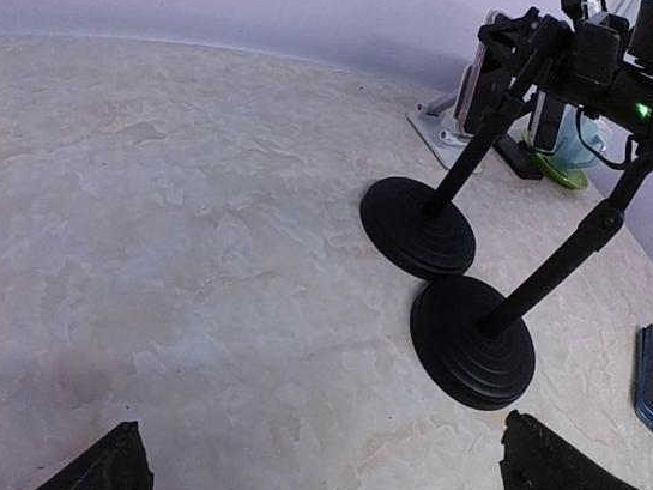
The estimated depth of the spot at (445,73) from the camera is 0.677 m.
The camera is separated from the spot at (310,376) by 0.241 m.
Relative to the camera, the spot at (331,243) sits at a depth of 0.321 m.
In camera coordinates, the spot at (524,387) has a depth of 0.278 m.
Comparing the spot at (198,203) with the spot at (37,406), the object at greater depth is the spot at (198,203).
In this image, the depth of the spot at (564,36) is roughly 0.223 m.
